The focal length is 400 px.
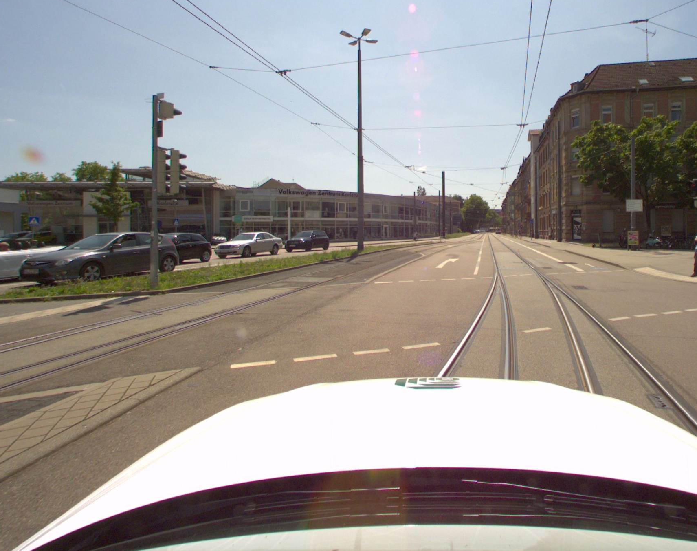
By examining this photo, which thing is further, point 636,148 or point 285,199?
point 285,199

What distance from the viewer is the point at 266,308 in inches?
324

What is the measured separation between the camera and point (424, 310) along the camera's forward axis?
7.66 m

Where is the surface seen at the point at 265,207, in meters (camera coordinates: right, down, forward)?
(-11.67, -9.98, 60.15)

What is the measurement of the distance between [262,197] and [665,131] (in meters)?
46.3

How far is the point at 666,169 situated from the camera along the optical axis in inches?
1015

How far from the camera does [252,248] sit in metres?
25.1

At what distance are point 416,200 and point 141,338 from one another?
67.7 m

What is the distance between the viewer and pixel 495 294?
9.22m

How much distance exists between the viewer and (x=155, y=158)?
10415 millimetres

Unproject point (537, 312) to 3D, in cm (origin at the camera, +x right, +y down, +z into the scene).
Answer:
(357, 71, 707)

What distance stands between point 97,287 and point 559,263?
17.5 metres

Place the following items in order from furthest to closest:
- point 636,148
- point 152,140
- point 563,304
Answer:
1. point 636,148
2. point 152,140
3. point 563,304

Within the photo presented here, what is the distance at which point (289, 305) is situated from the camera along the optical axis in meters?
8.27

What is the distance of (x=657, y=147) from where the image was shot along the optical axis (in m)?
28.8

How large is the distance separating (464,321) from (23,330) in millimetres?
6921

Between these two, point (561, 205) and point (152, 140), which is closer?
point (152, 140)

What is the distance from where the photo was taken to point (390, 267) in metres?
16.4

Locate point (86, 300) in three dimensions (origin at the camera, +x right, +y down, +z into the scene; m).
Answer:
(-5.46, 0.44, 9.77)

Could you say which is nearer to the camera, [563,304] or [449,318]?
[449,318]

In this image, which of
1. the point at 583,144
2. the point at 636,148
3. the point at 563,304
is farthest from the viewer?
the point at 583,144

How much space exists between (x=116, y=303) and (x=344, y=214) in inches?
1952

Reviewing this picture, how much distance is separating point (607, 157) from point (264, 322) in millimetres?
32714
